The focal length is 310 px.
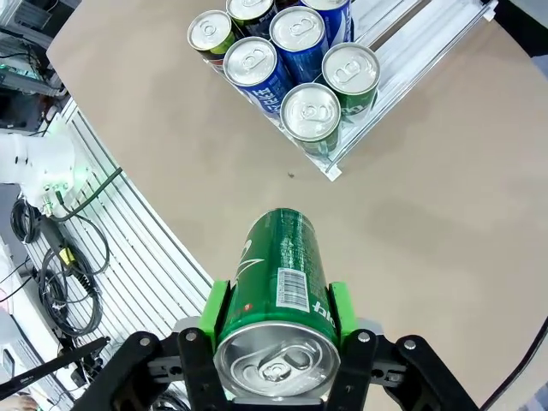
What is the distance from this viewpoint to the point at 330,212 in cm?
39.5

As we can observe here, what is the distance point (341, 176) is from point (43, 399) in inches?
47.22

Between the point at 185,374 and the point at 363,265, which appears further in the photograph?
the point at 363,265

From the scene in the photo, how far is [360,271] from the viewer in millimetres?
391

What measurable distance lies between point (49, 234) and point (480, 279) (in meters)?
0.90

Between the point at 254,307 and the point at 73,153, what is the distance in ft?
2.41

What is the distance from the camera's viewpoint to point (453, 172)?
1.158ft

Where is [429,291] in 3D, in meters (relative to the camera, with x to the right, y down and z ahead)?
(0.211, 0.106, 0.370)

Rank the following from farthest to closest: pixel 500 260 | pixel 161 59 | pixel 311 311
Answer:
pixel 161 59
pixel 500 260
pixel 311 311

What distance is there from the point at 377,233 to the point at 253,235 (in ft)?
0.82

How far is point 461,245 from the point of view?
1.169 ft

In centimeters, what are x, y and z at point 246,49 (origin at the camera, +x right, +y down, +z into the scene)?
(-2.6, -15.4, 26.1)

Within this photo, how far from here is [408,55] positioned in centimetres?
34.9

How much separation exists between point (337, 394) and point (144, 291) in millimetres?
641

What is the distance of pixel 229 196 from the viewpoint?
1.392 feet

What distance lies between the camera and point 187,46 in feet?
1.40

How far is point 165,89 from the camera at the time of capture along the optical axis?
1.434 feet

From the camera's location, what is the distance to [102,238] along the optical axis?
64.1 centimetres

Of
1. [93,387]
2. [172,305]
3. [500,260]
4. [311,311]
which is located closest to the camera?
[93,387]

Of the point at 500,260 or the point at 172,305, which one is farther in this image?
the point at 172,305

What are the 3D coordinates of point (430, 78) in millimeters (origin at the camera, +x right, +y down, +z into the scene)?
(210, -181, 349)

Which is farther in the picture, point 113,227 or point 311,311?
point 113,227

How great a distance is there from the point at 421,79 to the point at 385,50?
2.45 inches
